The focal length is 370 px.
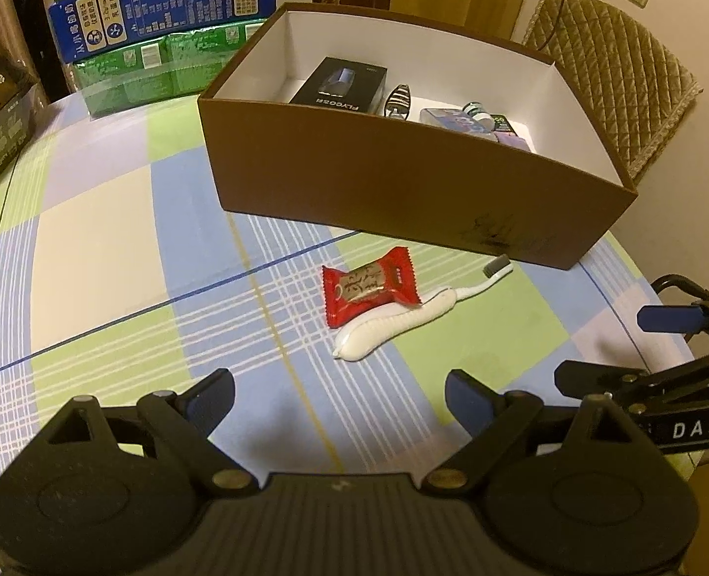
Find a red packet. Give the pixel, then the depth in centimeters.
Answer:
(370, 286), 25.6 centimeters

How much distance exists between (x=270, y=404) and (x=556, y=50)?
2.950 feet

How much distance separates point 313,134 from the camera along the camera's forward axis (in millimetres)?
228

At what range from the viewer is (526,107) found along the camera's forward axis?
1.341 ft

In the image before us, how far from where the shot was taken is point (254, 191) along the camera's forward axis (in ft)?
0.93

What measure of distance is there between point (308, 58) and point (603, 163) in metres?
0.36

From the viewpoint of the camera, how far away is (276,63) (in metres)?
0.36

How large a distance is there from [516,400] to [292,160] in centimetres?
21.8

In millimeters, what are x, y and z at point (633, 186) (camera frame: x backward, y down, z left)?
(-222, -80, -224)

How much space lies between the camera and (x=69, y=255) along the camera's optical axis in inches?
10.59

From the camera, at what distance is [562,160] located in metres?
0.34

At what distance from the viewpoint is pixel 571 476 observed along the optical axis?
2.14 inches

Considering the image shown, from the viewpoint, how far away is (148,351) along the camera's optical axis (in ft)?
0.79

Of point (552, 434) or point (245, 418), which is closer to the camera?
point (552, 434)

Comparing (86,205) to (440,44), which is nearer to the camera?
(86,205)

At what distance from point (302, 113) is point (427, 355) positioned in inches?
7.44

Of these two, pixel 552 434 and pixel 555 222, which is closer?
pixel 552 434

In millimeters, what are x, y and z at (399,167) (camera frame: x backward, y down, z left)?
(-245, -83, -32)

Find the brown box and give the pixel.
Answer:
[397, 188]

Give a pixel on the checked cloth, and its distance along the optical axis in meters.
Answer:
[101, 246], 0.278 meters

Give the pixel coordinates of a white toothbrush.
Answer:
(397,318)
